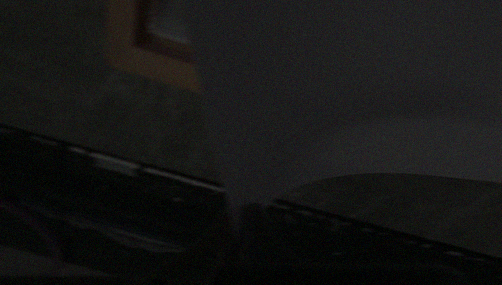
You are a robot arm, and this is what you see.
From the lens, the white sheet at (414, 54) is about 0.177 meters away.
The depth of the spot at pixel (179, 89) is 0.234 meters.
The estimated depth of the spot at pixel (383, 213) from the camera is 0.248 meters.
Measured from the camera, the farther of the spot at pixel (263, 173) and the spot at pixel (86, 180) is the spot at pixel (86, 180).
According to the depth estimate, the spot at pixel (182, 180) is 0.265 meters from the camera.
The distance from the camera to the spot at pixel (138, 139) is 0.258 meters.
